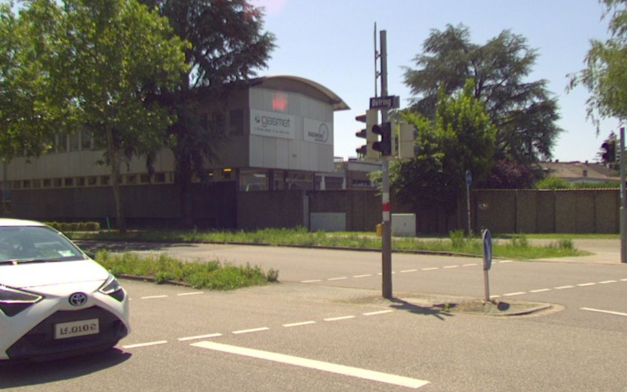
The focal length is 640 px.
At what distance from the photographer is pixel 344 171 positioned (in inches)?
2085

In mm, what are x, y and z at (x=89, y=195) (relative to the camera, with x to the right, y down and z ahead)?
(-16867, -25, 47765)

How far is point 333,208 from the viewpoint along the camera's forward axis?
36.8m

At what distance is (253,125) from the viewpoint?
38.3 m

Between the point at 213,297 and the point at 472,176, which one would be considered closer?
the point at 213,297

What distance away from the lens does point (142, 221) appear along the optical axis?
44.3 m

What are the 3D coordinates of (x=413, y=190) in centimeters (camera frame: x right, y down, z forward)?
(504, -24, 3263)

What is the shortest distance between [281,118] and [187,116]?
915 cm

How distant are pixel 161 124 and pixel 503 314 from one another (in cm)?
2286

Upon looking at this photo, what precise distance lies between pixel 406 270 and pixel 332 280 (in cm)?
257

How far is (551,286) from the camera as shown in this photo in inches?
479

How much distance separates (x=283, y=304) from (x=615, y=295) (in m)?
5.50

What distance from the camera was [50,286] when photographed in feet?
22.1

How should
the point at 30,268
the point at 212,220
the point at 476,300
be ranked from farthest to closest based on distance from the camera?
the point at 212,220
the point at 476,300
the point at 30,268

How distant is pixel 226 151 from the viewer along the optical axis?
39152mm

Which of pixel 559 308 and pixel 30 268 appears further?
pixel 559 308

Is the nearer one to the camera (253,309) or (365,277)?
(253,309)

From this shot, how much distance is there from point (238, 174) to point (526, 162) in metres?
35.3

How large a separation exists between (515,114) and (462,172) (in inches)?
1297

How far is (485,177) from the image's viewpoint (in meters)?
32.3

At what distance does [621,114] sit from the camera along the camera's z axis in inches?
1189

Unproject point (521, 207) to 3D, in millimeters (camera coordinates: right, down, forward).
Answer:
(10995, 592, 34393)

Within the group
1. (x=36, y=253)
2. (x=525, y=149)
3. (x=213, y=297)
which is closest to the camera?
(x=36, y=253)
